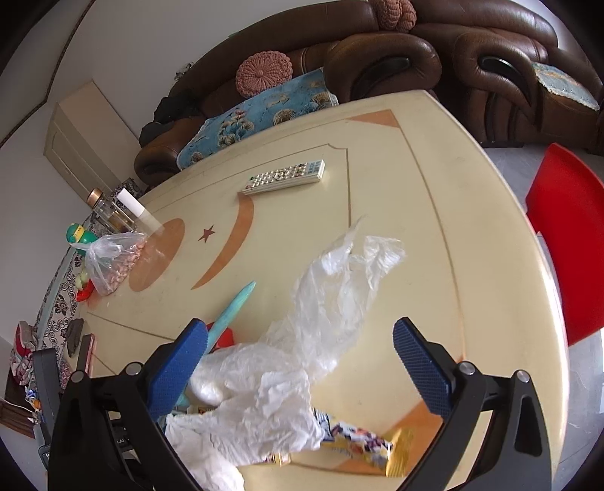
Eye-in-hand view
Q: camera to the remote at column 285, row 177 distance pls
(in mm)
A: Its depth is about 335 mm.
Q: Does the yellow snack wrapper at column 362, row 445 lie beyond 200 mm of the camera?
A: no
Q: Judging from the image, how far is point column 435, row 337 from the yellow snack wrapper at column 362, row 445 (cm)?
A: Best guess: 10.0 cm.
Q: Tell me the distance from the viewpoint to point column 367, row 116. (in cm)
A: Roughly 39.7 cm from the viewpoint.
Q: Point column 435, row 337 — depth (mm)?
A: Somewhere near 155 mm.
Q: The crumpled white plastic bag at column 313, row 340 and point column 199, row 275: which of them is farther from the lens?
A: I think point column 199, row 275.
